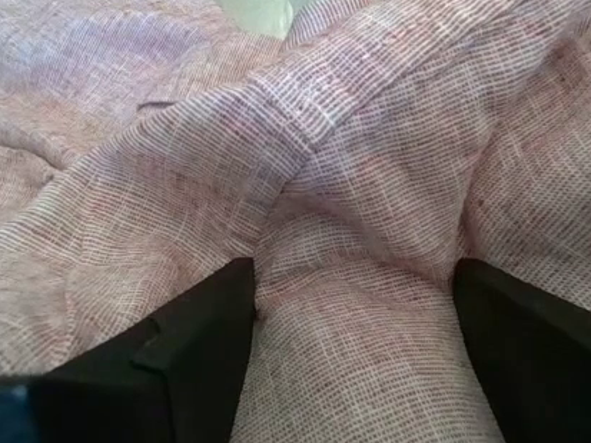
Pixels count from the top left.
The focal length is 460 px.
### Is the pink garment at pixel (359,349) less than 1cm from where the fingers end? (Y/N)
N

